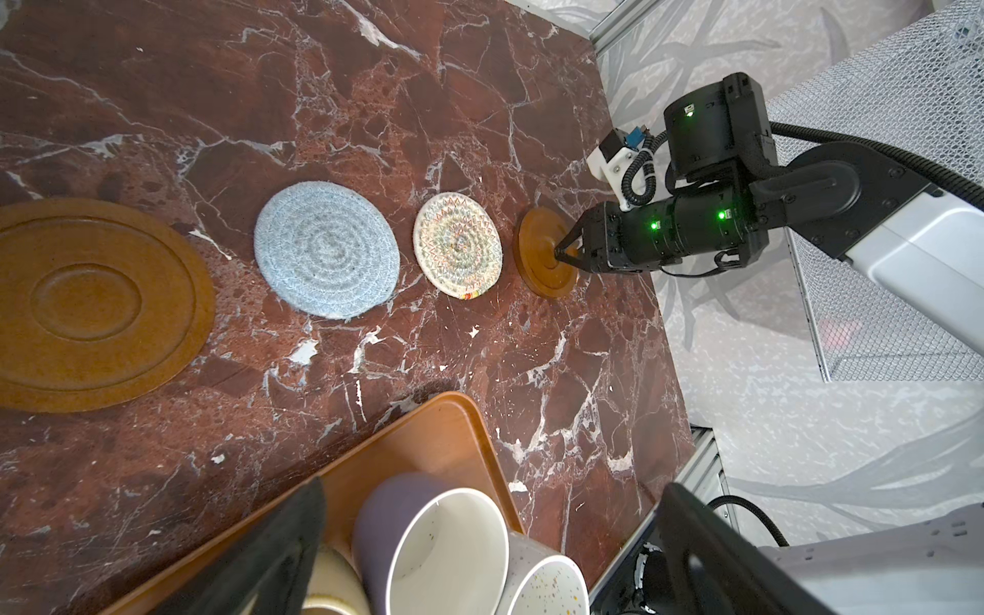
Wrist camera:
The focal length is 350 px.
(1) Check whether the blue-grey woven coaster at pixel (323,238) measures more than 5 cm from side to side.
Solution: Yes
(2) Please determine how far apart the blue-grey woven coaster at pixel (323,238) and the beige cup at pixel (336,594) are. Report lengths in centimeters.
Solution: 21.8 cm
(3) What's the depth to the brown coaster at pixel (107,293), in centimeters?
Solution: 19.7 cm
